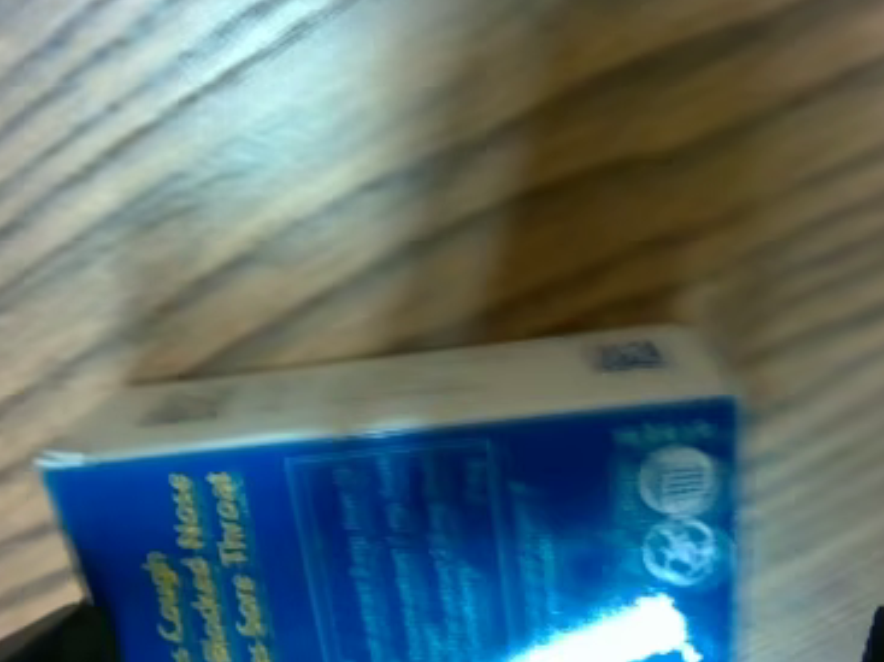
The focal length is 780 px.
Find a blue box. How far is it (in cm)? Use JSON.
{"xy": [408, 554], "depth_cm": 9.0}
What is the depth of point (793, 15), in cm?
9.7
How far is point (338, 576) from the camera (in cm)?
9.0
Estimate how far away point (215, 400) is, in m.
0.102
